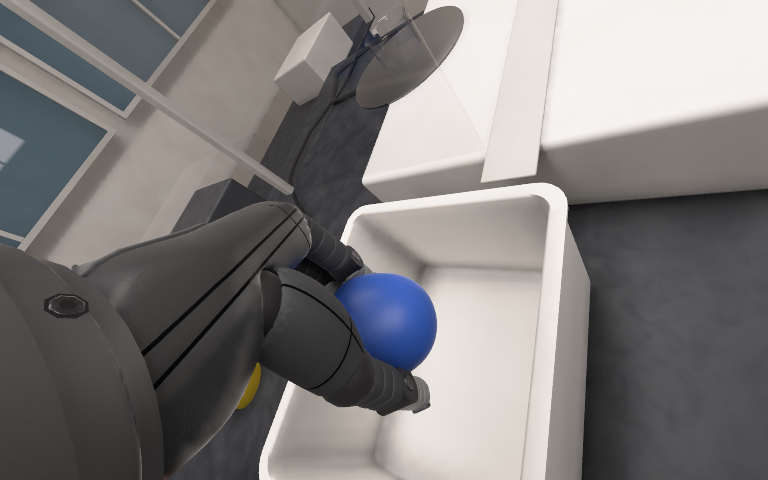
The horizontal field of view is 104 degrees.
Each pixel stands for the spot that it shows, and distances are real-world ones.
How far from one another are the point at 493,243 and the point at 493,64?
0.276 m

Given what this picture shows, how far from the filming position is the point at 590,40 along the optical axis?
1.151 feet

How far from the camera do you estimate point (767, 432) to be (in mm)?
236

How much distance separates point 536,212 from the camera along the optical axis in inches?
10.61

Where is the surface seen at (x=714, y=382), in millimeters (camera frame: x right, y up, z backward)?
(290, -125, -263)

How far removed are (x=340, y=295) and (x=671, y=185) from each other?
39.2 cm

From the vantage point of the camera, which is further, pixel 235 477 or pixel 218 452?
pixel 218 452

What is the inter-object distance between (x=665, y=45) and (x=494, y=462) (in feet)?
1.503

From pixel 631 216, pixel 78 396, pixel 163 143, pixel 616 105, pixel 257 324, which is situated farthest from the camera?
pixel 163 143

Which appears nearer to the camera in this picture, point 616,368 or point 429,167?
point 616,368

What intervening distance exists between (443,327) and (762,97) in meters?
0.370

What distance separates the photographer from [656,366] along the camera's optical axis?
0.290 m

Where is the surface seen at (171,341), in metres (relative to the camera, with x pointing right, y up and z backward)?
(-0.034, -0.016, -0.049)

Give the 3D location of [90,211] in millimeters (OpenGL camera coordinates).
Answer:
(-1698, 165, -1739)

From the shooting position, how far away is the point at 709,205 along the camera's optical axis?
0.320 m

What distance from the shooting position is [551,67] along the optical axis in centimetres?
36.8

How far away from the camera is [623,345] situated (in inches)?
12.24

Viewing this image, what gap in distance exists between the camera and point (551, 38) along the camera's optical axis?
385 mm

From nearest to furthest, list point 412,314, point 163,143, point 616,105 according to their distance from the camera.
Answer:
1. point 412,314
2. point 616,105
3. point 163,143

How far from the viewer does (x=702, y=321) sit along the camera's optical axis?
28.5cm

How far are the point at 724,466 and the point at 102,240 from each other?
97.50 inches

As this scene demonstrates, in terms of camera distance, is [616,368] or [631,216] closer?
[616,368]

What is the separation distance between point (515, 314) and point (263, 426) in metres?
0.510
